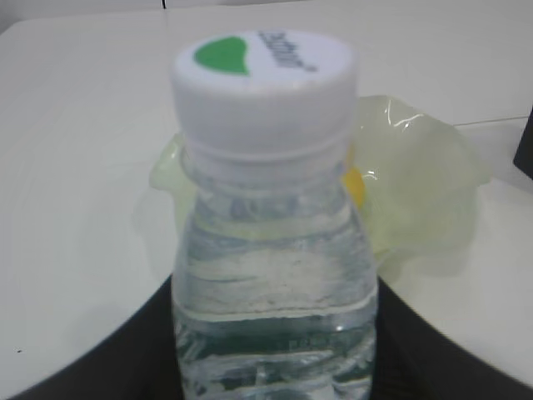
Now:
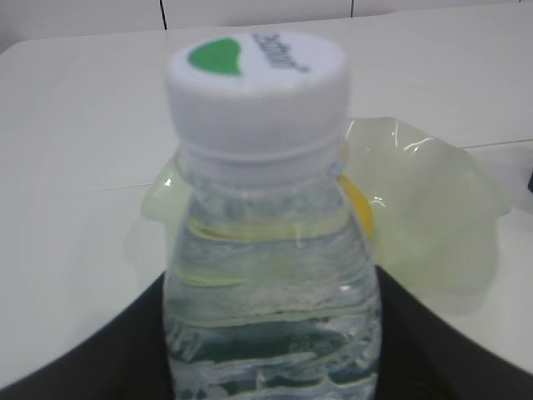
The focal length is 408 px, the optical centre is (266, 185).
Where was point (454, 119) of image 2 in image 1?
[446, 98]
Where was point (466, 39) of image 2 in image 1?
[462, 19]
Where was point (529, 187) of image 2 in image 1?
[514, 161]
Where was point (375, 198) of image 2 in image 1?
[368, 172]
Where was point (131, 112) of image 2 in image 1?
[133, 92]
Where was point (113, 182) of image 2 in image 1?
[120, 159]
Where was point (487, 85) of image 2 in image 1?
[479, 65]
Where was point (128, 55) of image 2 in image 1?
[128, 35]
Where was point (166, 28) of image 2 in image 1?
[164, 7]
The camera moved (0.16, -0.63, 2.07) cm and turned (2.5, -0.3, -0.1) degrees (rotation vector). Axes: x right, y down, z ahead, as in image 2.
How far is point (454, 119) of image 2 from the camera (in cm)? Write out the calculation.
Match in image 1: (446, 98)
Lens distortion: small
Without the rotation = (446, 98) rotated by (-2.5, 0.3, 0.1) degrees = (447, 117)
Disparity in x = 447 − 454 = -7 px, too small to triangulate
Estimated depth ≈ 45.5 cm
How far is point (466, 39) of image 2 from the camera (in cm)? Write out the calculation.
Match in image 1: (462, 19)
Lens distortion: small
Without the rotation = (462, 19) rotated by (-2.5, 0.3, 0.1) degrees = (462, 39)
Disparity in x = 462 − 466 = -4 px, too small to triangulate
Estimated depth ≈ 71.2 cm
